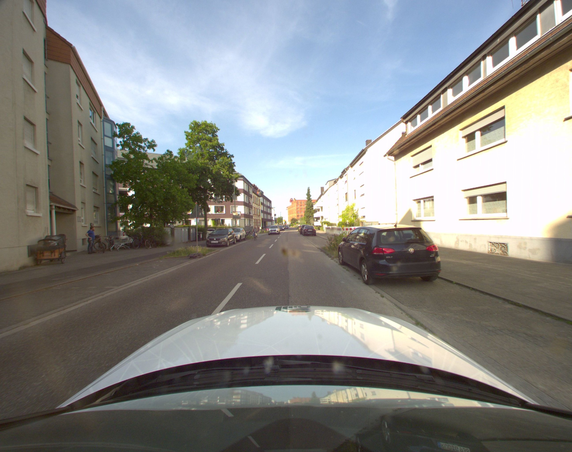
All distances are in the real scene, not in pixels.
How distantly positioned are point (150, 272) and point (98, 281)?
1.43 m

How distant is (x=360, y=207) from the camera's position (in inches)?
1099

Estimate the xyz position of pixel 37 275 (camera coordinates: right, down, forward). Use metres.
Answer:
(-8.40, 1.68, 7.13)

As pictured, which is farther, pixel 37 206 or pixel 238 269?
pixel 37 206

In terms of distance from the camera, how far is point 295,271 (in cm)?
708

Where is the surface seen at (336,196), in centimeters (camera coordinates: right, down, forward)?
(902, -534, 4174)

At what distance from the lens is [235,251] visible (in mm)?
13560

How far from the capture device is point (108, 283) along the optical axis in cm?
614

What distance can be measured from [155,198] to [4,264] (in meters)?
13.9

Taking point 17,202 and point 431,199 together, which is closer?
point 17,202

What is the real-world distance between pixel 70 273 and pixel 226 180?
83.1ft

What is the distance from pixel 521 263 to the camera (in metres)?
6.44

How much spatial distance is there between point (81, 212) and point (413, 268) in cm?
2037

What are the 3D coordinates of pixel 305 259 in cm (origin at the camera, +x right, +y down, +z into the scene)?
(66, 152, 942)

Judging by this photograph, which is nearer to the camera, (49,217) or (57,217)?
(49,217)

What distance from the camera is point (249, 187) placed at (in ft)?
188

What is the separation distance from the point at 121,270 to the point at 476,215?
14.6m

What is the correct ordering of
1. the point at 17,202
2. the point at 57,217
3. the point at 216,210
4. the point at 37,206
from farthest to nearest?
1. the point at 216,210
2. the point at 57,217
3. the point at 37,206
4. the point at 17,202

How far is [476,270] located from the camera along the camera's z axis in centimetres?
583

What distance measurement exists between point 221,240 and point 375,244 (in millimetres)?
13451

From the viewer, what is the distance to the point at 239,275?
6.71 metres

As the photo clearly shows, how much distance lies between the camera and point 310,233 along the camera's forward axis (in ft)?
96.9

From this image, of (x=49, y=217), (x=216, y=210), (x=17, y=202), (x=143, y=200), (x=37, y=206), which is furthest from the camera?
(x=216, y=210)
